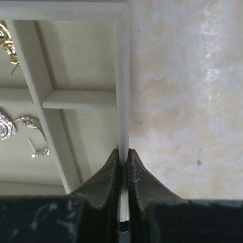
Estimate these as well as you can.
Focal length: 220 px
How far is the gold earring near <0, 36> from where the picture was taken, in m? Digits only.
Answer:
0.118
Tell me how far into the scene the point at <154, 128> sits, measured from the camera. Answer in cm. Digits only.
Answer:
20.9
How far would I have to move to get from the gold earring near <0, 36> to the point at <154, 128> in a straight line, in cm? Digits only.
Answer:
14.2
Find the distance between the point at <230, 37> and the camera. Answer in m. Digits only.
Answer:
0.162
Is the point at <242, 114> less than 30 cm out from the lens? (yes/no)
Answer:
Yes
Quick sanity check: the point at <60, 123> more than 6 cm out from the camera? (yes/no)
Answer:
Yes
